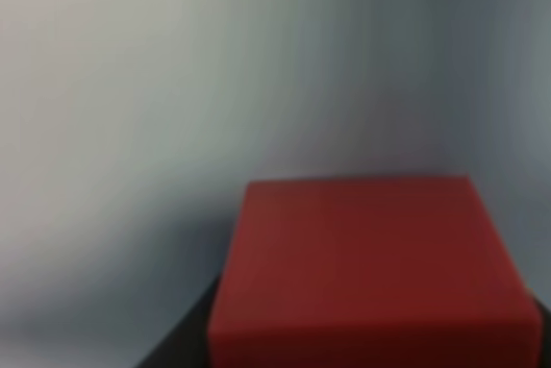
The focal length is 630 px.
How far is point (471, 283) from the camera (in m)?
0.098
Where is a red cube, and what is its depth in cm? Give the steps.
Position in the image: (361, 283)
Edge pixels: (221, 282), (521, 282)
Size in the image = 521 - 221 = 300 px
Real size ≈ 4.7 cm
Distance = focal length · real size / size in the image = 630 · 4.7 / 300 = 9.9 cm
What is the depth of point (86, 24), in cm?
10.2
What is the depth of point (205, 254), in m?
0.125
